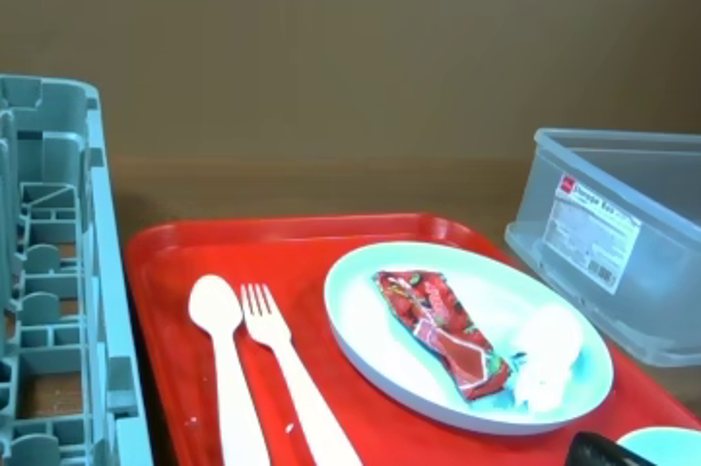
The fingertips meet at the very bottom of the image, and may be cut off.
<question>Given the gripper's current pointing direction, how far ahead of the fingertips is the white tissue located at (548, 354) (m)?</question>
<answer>0.258 metres</answer>
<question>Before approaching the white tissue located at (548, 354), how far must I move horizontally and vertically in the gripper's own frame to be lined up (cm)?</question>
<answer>right by 18.3 centimetres, down by 16.8 centimetres</answer>
